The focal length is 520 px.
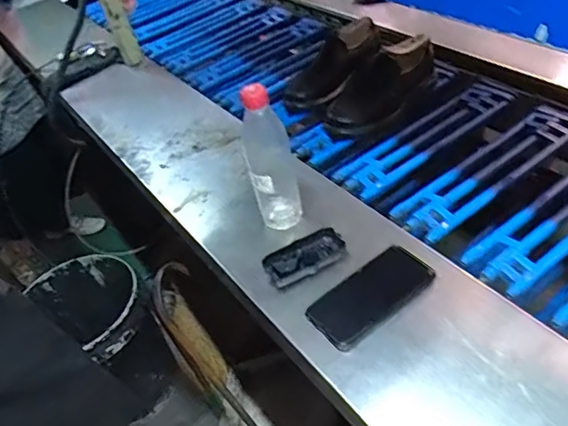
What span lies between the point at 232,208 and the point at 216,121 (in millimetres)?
358

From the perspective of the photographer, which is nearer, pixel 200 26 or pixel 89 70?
pixel 89 70

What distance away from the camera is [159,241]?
1.53 m

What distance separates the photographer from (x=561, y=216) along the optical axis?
2.487 feet

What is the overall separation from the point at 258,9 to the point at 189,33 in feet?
0.77

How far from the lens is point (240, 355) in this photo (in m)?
1.54

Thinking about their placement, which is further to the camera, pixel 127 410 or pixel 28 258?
pixel 28 258

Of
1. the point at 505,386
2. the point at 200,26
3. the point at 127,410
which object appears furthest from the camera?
the point at 200,26

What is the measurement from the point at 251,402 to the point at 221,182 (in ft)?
2.31

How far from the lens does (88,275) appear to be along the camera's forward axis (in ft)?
4.53

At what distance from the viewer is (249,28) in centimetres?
149.1

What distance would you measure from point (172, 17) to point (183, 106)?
1.299ft

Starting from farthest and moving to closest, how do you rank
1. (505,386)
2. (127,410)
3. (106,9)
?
(106,9), (127,410), (505,386)

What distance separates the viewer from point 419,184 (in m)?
0.87

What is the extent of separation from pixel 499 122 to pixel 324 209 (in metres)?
0.41

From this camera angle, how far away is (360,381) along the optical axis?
578 mm

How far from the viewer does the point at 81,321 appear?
139.6 cm

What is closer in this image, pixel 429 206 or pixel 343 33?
pixel 429 206

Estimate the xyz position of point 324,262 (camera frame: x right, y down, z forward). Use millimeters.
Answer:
(55, 67, 704)

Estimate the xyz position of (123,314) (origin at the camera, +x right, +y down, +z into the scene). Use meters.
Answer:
(-0.366, 0.231, 1.203)

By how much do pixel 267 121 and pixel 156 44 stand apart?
94.9cm

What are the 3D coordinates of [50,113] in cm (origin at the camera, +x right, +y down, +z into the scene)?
(-72.1, -30.8, 163.7)

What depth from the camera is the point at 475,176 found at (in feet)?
2.81
